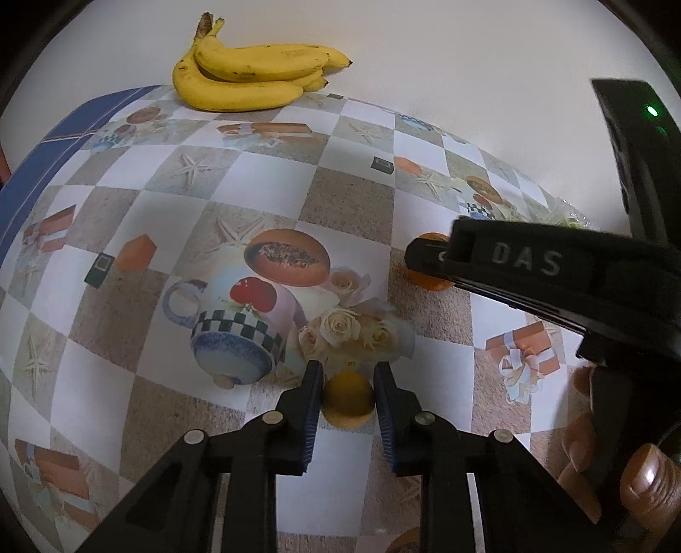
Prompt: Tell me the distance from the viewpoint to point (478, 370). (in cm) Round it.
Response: 15 cm or so.

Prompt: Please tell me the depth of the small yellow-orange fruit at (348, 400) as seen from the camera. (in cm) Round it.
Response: Maybe 11 cm.

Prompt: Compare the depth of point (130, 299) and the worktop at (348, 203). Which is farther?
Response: The worktop at (348, 203) is more distant.

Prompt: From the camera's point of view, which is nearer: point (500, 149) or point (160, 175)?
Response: Point (160, 175) is nearer.

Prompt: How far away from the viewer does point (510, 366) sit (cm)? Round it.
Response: It's about 16 cm away.

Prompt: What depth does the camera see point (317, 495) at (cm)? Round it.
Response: Close to 10 cm.

